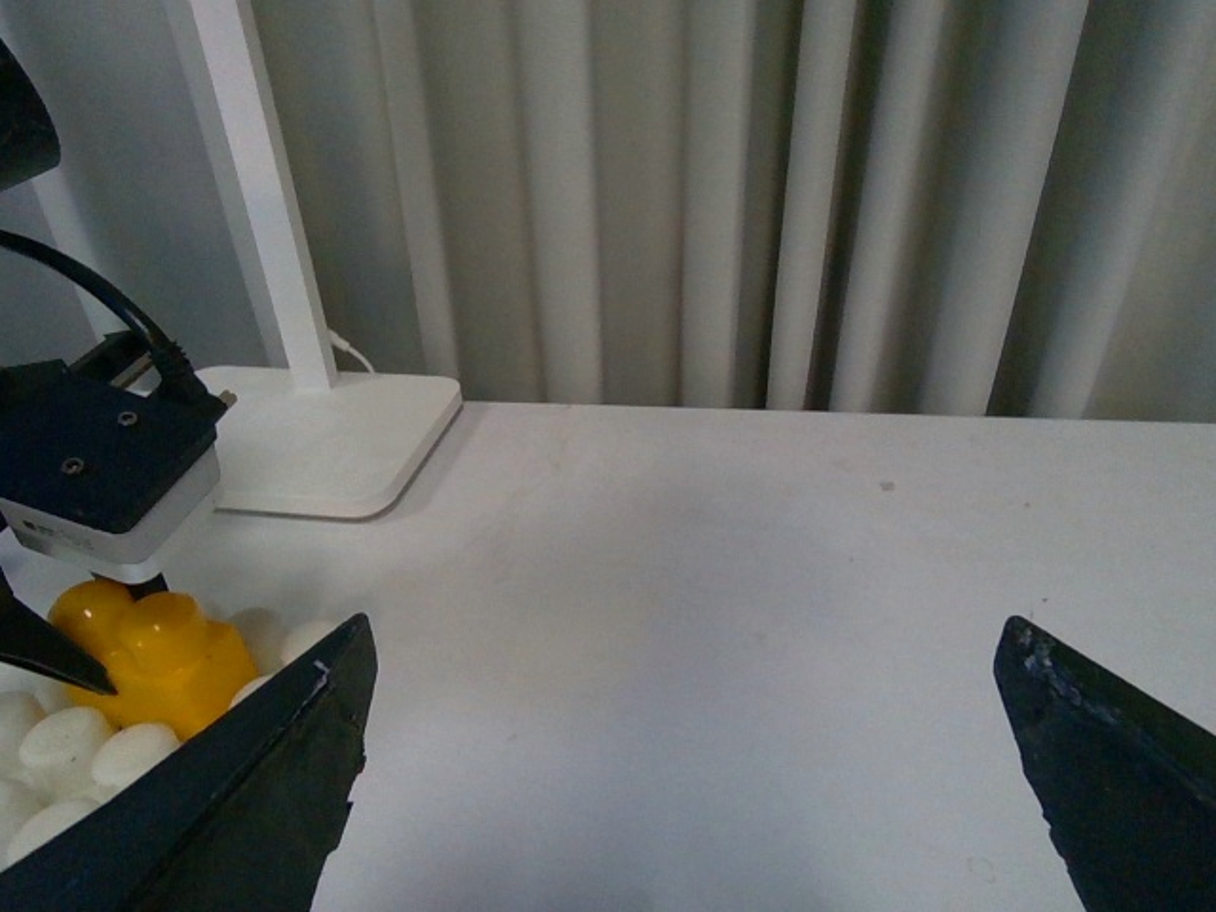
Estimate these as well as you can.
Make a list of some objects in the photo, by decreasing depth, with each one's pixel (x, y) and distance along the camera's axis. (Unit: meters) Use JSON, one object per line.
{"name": "white lamp stand", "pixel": [310, 437], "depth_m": 0.466}
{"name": "white bumpy object", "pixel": [19, 711], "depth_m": 0.282}
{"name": "white bumpy object", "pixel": [57, 753], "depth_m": 0.254}
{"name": "white bumpy object", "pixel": [133, 751], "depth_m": 0.254}

